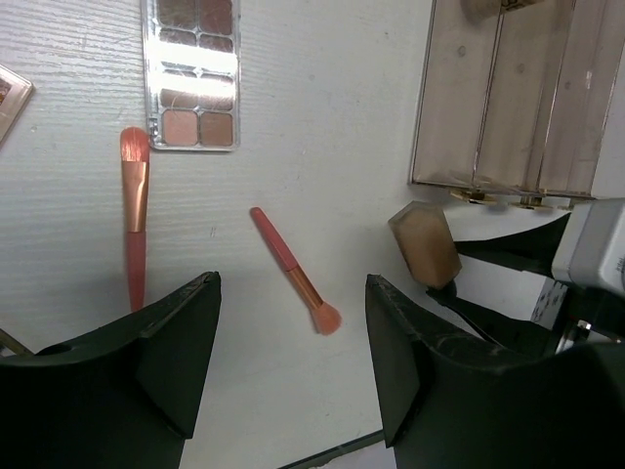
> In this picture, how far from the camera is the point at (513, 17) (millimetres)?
331
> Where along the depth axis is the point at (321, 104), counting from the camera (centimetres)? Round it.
26
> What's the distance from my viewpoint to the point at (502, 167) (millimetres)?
364
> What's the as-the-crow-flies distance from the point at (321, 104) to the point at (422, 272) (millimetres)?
156
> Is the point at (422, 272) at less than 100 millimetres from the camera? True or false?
false
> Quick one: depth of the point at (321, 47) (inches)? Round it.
10
